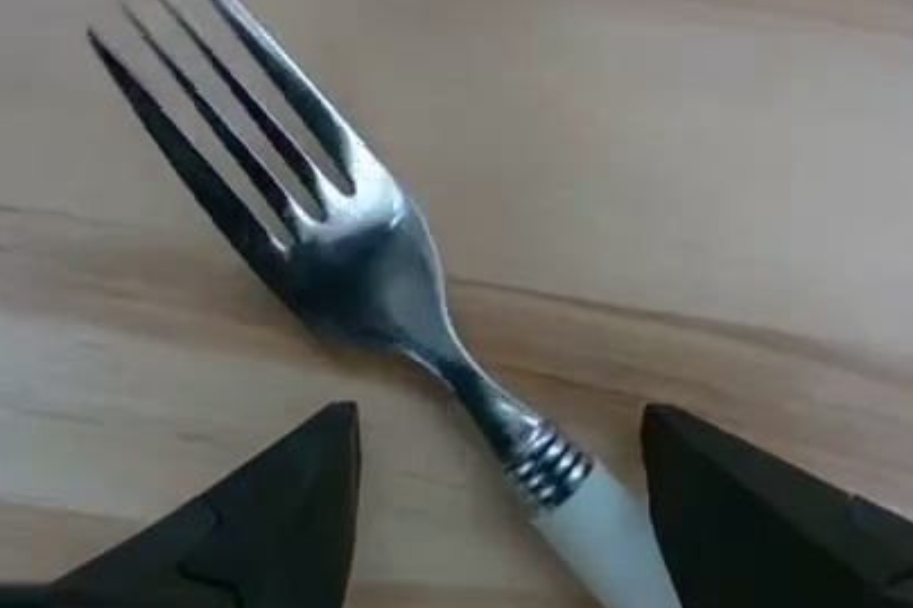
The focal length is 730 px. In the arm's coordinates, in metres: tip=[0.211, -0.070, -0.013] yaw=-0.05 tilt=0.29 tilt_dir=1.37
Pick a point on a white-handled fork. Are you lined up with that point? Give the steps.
White-handled fork: pixel (387, 285)
Spot straight below the gripper: (503, 432)
Offset right in the image ≈ -0.017 m
Offset up in the image ≈ 0.022 m
Image right, in the arm's axes = (cos(yaw), sin(yaw)) = (cos(-0.05), sin(-0.05)) = (0.999, -0.050)
Image up, in the arm's axes = (-sin(yaw), cos(yaw)) = (0.050, 0.999)
Move = offset right × image right + offset up × image up = -0.017 × (0.999, -0.050) + 0.022 × (0.050, 0.999) = (-0.016, 0.023) m
Target = tip + move = (0.211, -0.070) + (-0.016, 0.023) = (0.195, -0.047) m
Distance to move = √((-0.016)² + 0.023²) = 0.028 m
Lined up (within 0.02 m)? 0.028 ≥ 0.02, so no
